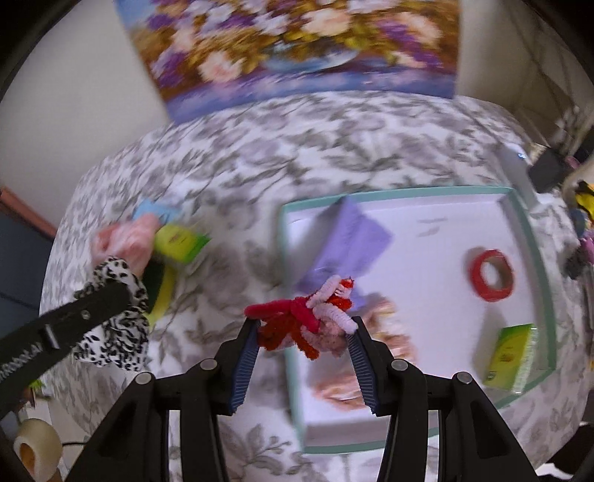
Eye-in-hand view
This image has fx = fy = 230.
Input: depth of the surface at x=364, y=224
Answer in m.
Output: 0.194 m
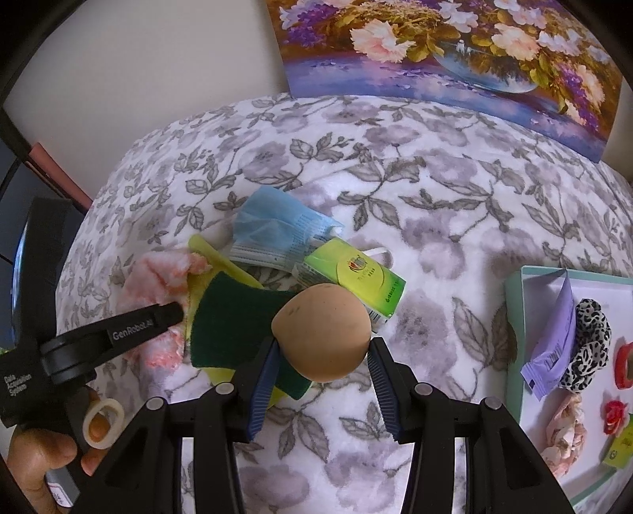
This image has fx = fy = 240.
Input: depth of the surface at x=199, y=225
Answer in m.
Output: 0.246 m
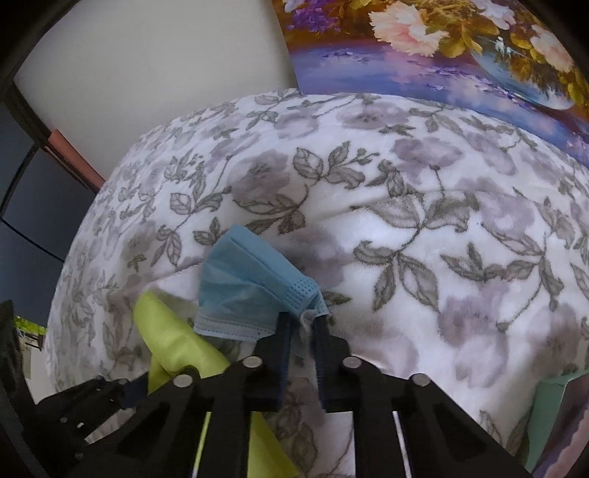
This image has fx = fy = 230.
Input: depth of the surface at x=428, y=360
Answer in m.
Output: 0.103 m
